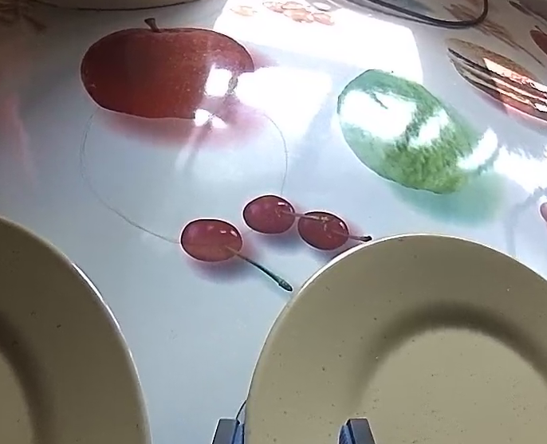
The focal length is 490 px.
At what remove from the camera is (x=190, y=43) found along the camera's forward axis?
24.2cm

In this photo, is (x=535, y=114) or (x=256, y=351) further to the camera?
(x=535, y=114)

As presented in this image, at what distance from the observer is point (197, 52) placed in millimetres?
238

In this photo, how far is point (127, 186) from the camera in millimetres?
175

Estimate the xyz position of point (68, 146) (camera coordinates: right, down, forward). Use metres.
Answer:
(-0.081, -0.032, 0.181)

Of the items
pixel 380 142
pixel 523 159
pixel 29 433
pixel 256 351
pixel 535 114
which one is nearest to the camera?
pixel 29 433

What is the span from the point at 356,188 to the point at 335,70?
8.6 cm

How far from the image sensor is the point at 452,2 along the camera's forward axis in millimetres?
383

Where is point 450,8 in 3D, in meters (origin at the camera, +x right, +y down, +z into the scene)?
(0.145, -0.187, 0.371)

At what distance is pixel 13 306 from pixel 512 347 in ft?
0.522

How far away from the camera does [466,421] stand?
0.435 feet

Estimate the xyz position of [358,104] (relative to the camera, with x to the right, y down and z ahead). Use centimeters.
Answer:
(4.1, -5.9, 23.7)

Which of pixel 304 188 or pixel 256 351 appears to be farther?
pixel 304 188

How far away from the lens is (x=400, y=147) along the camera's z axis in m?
0.224

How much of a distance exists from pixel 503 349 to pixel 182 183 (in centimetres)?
12.9

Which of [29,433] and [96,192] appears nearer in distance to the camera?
[29,433]

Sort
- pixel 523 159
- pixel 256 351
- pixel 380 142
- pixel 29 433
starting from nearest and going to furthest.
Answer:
pixel 29 433, pixel 256 351, pixel 380 142, pixel 523 159

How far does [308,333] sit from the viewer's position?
0.130 m

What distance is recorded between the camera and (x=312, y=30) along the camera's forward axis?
277 mm

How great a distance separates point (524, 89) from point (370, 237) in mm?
214

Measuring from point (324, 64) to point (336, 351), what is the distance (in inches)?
6.79

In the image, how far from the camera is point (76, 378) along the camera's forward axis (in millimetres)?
115

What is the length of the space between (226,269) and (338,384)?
56 millimetres
